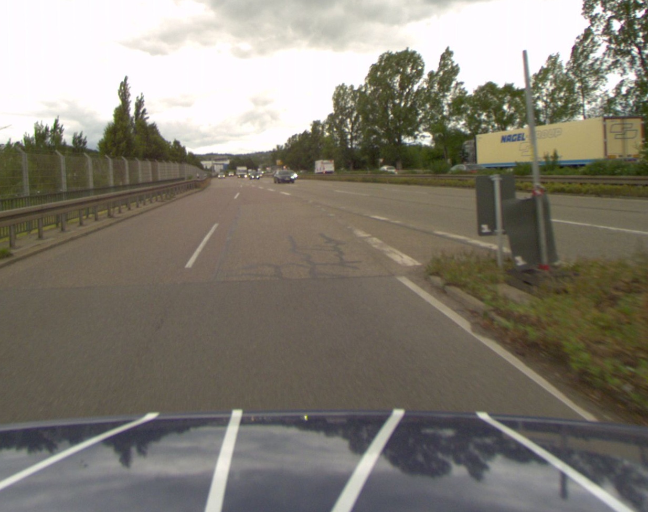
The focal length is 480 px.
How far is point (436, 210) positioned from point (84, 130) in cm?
6844

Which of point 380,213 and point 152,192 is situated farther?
point 152,192

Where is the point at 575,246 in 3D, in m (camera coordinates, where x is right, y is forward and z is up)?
(4.55, 10.08, 0.28)

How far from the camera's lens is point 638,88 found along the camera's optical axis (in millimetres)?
50109

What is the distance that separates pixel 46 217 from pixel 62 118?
72.1m

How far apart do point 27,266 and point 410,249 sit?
7309 millimetres

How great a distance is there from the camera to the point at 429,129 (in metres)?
79.5

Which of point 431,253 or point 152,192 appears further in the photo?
point 152,192

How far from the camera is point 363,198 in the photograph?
25.0 metres

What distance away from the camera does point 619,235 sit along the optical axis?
1158 cm

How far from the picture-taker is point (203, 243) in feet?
34.3

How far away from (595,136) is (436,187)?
10.0 meters

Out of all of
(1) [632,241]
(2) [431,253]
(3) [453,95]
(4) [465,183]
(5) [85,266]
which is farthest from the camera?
(3) [453,95]

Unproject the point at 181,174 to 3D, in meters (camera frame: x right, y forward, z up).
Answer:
(-11.36, 35.74, 6.30)

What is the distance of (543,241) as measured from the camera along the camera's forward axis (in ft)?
17.6

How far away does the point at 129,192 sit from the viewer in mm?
19986

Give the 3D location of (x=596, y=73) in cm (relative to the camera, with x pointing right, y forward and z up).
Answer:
(2677, 5145, 1865)

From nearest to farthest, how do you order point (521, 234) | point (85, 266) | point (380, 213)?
point (521, 234), point (85, 266), point (380, 213)

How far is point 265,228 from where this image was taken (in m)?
13.5

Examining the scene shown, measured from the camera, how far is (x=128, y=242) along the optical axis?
10868mm

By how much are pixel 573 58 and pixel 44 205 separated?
57.2 metres

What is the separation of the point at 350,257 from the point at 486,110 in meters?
63.0

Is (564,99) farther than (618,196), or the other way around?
(564,99)
